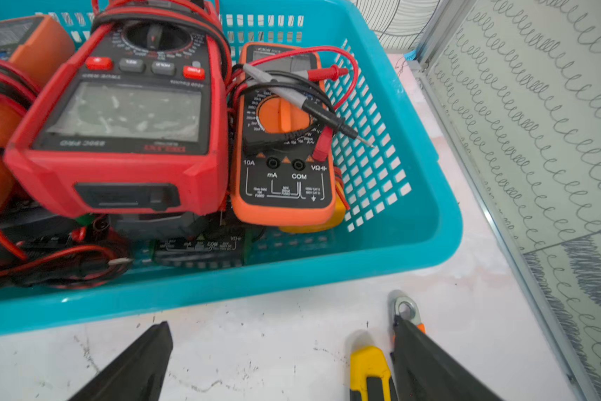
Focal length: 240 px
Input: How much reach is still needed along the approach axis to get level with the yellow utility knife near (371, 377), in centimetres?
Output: around 4 cm
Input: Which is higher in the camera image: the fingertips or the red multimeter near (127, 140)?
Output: the red multimeter near (127, 140)
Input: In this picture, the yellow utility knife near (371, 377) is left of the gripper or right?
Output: right
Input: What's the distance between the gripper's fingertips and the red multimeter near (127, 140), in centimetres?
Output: around 10 cm
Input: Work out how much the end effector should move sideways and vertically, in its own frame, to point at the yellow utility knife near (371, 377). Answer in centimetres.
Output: right by 7 cm, down by 10 cm
